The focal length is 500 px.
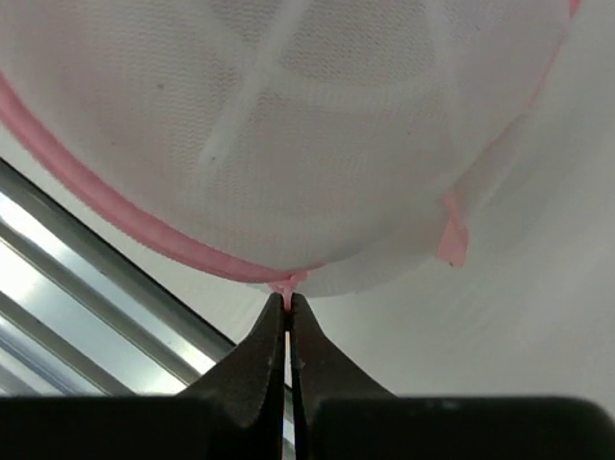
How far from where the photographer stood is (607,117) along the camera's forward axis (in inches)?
7.95

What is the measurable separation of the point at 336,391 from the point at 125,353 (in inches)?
6.99

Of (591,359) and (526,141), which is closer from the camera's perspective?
(526,141)

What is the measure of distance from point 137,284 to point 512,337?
169 millimetres

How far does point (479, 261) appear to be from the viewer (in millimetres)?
217

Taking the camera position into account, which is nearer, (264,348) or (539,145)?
(264,348)

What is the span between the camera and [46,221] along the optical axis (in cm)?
21.6

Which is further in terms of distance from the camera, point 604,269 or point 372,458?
point 604,269

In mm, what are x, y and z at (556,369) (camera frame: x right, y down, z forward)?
(113, 63, 230)

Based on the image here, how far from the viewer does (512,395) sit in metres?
0.233

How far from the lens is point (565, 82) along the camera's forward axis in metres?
0.199

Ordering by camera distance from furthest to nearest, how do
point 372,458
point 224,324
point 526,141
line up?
1. point 224,324
2. point 526,141
3. point 372,458

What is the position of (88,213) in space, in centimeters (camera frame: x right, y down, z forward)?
(-9.5, -0.7, 21.5)

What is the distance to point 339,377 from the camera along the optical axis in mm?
87

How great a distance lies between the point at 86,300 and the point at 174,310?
4.0cm

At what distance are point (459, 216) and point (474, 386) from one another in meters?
0.081

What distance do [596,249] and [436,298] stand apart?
0.070 meters

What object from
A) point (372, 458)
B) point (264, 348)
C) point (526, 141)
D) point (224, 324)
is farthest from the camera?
point (224, 324)

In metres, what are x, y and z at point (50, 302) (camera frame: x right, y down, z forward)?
(-0.117, 0.033, 0.224)

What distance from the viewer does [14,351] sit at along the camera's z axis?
0.229m

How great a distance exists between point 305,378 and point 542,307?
17.1 centimetres

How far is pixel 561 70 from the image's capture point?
19.8cm

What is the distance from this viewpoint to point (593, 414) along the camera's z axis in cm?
3.4
